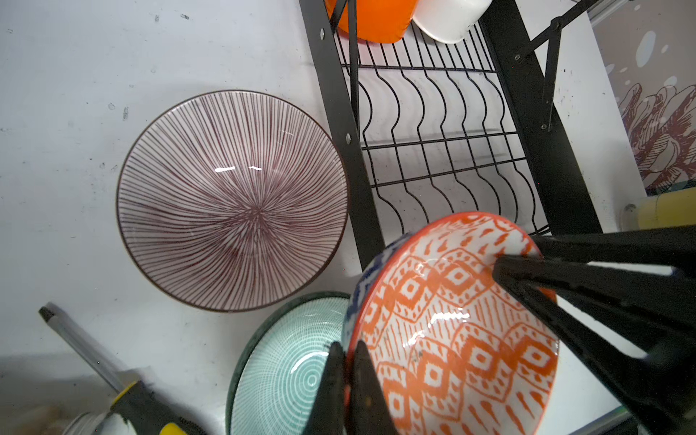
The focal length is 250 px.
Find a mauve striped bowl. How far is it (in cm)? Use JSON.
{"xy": [231, 199], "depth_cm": 17.0}
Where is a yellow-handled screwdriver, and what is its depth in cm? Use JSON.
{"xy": [151, 406], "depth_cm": 16.1}
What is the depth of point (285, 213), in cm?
17.7
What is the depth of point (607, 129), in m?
0.479
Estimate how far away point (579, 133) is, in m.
0.439
